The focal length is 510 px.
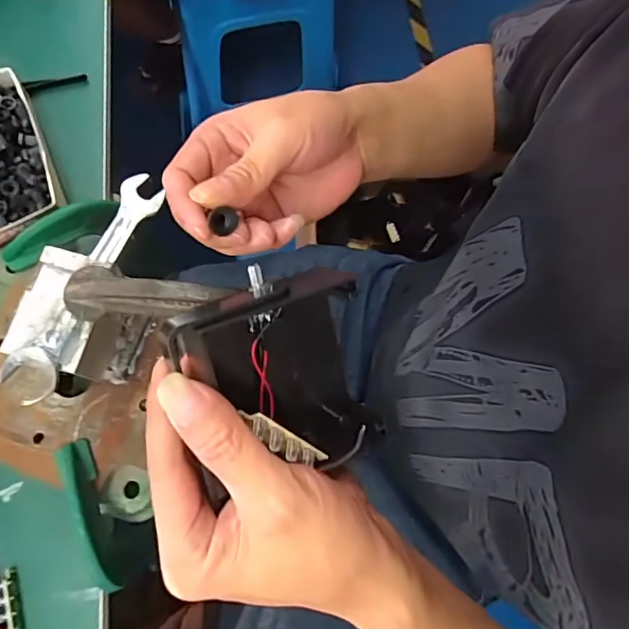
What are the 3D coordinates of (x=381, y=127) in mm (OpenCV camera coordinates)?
(41, -119, 317)

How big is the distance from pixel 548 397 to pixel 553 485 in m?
0.04

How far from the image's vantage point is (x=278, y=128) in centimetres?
24.8

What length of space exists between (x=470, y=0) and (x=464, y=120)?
1368mm

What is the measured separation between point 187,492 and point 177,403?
0.131ft

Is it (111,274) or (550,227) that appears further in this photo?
(111,274)

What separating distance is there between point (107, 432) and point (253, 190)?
22.9 cm

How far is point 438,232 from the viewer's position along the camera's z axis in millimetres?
1147

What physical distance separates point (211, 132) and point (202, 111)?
93.2 cm

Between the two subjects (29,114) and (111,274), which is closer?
(111,274)

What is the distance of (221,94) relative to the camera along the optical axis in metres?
1.06

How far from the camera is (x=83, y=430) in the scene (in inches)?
14.61

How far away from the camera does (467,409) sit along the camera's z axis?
1.162 ft

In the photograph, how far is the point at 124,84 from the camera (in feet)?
3.46

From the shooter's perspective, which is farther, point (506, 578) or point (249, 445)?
point (506, 578)

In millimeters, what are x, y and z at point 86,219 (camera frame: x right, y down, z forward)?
(-190, -79, 396)

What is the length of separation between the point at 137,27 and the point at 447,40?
0.93 meters

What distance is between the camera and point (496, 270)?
31.2cm

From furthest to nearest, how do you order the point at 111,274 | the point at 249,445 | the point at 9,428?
the point at 9,428, the point at 111,274, the point at 249,445

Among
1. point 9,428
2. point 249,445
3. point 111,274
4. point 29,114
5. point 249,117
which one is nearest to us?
point 249,445

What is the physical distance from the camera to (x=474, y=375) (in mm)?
341

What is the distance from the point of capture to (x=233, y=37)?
3.015 ft

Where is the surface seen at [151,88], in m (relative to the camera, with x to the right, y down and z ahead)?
(-0.376, -0.522, 1.086)
